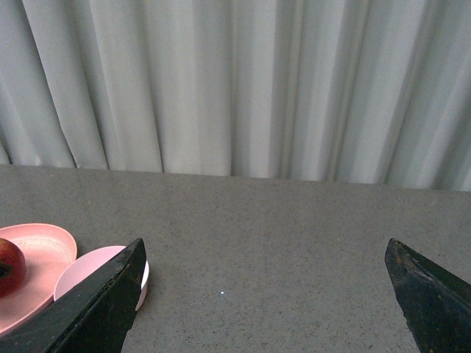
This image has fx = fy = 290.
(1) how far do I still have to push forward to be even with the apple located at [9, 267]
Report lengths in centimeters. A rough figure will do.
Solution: 21
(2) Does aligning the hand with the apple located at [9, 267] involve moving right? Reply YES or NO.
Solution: NO.
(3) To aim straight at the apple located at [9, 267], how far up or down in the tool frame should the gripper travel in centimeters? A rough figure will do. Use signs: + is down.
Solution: +23
